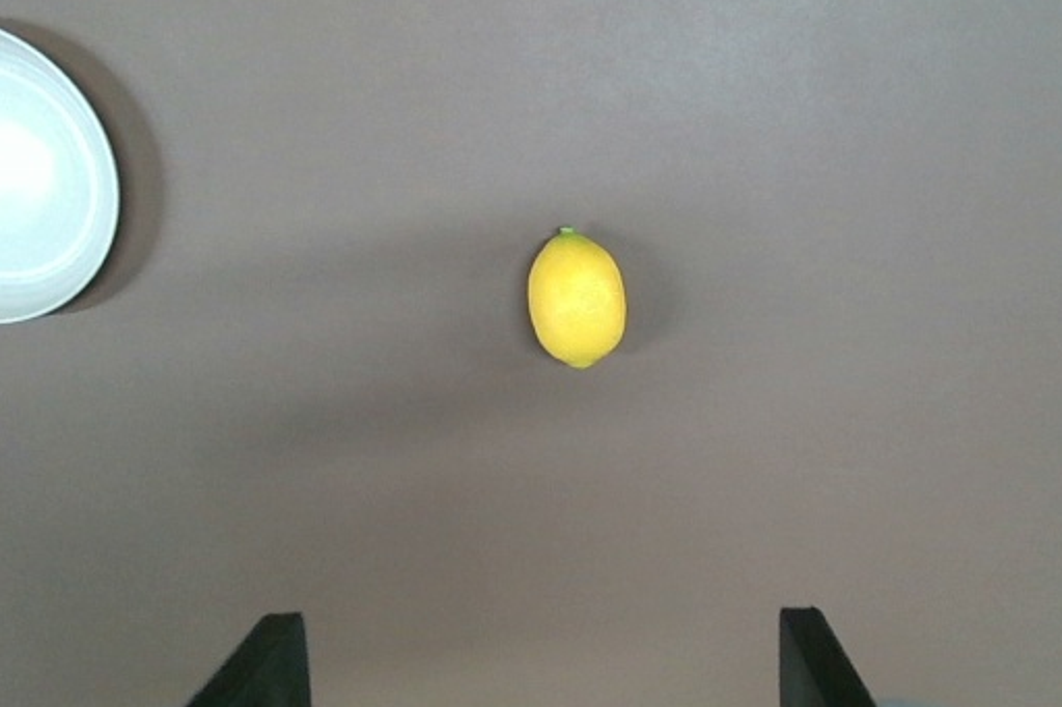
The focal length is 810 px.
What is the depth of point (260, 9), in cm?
51.9
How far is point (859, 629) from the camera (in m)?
0.637
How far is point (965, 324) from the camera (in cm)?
57.3
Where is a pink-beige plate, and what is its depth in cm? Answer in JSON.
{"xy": [3, 171], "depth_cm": 53.8}
